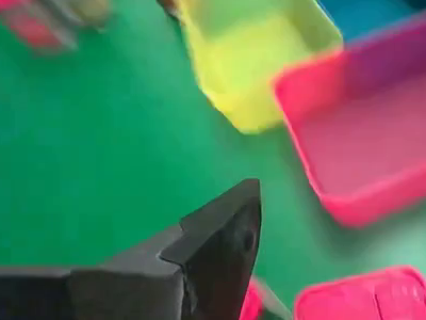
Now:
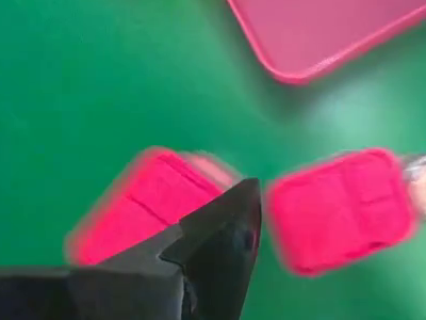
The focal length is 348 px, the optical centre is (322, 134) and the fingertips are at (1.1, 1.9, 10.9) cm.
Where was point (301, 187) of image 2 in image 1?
[328, 291]
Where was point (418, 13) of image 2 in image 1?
out of view
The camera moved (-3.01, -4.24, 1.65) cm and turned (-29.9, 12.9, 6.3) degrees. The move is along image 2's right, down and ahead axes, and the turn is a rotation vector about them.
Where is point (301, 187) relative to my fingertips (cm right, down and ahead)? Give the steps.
In image 1: (328, 291)
Lens distortion: small
Corrected for the turn = (328, 291) rotated by (29.9, -12.9, -6.3) degrees = (256, 103)
Shift in y = 103 - 187 = -84 px
Pixels from centre = 103 - 134 = -31 px
Depth = (focal length × move down - pixels from centre × move ahead) / shift = (348 × (-4.24) - (-31) × 1.65) / (-84) = (-1475.52 - (-51.15)) / (-84) = -1424.37 / (-84) = 17.0 cm
Right of the camera = (x - centre x) × depth / focal length = (301 - 322) × 17.0 / 348 = -1.0 cm
Down from the camera = (y - centre y) × depth / focal length = (187 - 134) × 17.0 / 348 = 2.6 cm
Offset = (right, down, depth) - fingertips = (-1.0, 2.6, 17.0) - (1.1, 1.9, 10.9) = (-2.1, 0.7, 6.1) cm
Is that point where the fingertips would close? no
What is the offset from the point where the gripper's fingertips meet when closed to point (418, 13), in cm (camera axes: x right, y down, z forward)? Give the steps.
In image 1: out of view, so can't triangulate
Estimated depth ≈ 21.1 cm
Right of the camera = (x - centre x) × depth / focal length = (418 - 322) × 21.1 / 348 = 5.8 cm
Down from the camera = (y - centre y) × depth / focal length = (13 - 134) × 21.1 / 348 = -7.3 cm
Offset = (right, down, depth) - fingertips = (5.8, -7.3, 21.1) - (1.1, 1.9, 10.9) = (4.7, -9.2, 10.2) cm
Is that point where the fingertips would close? no
